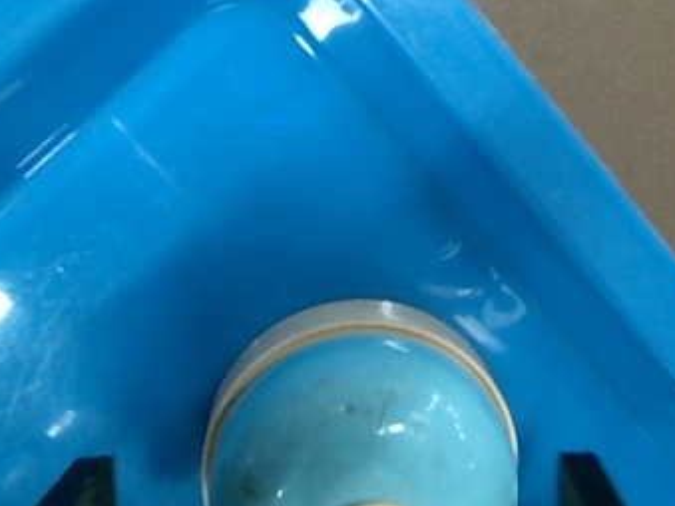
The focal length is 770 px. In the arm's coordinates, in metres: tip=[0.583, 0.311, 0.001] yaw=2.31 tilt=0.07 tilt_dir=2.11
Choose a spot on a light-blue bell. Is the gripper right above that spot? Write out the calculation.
Light-blue bell: at (365, 479)
Where the gripper would land: (336, 470)
Offset right in the image: about 0.004 m
Offset up in the image: about 0.016 m
Image right, in the arm's axes = (cos(yaw), sin(yaw)) = (cos(2.31), sin(2.31)) = (-0.674, 0.739)
Image up, in the arm's axes = (-sin(yaw), cos(yaw)) = (-0.739, -0.674)
Move = offset right * image right + offset up * image up = 0.004 * (-0.674, 0.739) + 0.016 * (-0.739, -0.674) = (-0.015, -0.008) m
Target = tip + move = (0.583, 0.311) + (-0.015, -0.008) = (0.568, 0.303) m
Length of the move = sqrt((-0.015)^2 + (-0.008)^2) = 0.017 m
Lined up (within 0.02 m)? 0.017 < 0.02, so yes
